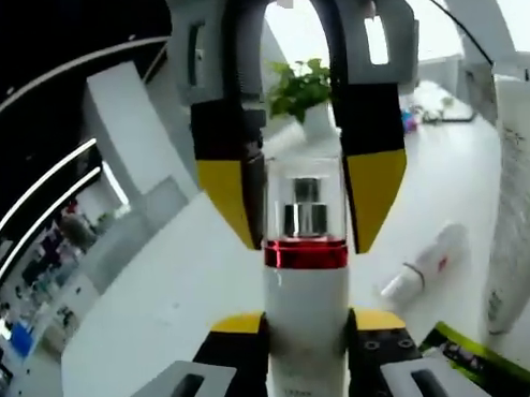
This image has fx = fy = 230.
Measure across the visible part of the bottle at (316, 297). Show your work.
Real span: about 3.7 cm
Endpoints: (265, 297), (348, 297)
Apparent span = 348 - 265 = 83 px
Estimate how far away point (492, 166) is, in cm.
27.4
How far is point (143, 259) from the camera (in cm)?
66.0
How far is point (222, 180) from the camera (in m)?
0.086
